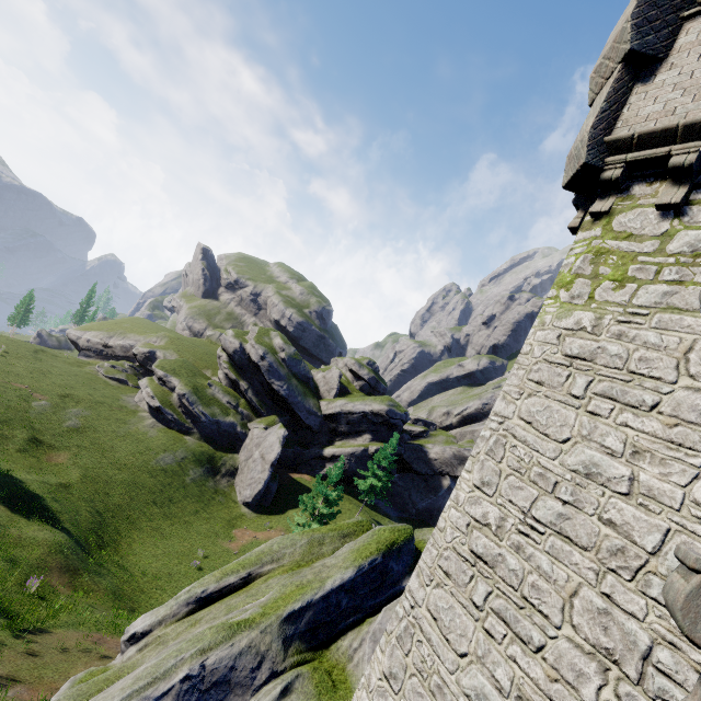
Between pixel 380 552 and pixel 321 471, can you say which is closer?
pixel 380 552

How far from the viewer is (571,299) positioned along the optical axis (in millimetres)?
6199

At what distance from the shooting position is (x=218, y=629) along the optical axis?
773 cm

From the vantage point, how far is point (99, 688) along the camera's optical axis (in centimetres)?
757

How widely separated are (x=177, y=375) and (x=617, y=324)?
47.3 m

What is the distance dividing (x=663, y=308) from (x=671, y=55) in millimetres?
4777

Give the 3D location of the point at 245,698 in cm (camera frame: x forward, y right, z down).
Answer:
(720, -215, 714)

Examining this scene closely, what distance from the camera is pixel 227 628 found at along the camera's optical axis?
7719 millimetres

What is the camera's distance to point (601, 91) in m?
7.04

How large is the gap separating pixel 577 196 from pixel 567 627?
7.54 m

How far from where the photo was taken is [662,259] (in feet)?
17.7

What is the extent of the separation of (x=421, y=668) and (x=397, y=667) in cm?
51

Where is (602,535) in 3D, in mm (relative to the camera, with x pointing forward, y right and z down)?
(4691, 3379, 2470)

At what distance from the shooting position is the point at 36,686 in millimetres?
11727

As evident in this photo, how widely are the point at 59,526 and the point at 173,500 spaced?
35.3 feet

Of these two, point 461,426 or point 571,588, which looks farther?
point 461,426

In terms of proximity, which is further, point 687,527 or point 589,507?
point 589,507

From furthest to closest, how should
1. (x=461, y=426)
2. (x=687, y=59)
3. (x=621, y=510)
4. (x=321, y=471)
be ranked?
(x=461, y=426) > (x=321, y=471) > (x=687, y=59) > (x=621, y=510)

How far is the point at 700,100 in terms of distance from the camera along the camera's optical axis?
5520mm

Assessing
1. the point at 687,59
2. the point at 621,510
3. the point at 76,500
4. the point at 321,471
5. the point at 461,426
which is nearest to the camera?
the point at 621,510

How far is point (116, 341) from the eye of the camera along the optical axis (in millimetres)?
54406

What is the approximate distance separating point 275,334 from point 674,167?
47977 millimetres

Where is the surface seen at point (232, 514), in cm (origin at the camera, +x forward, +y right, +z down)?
(3616, -1215, 1689)
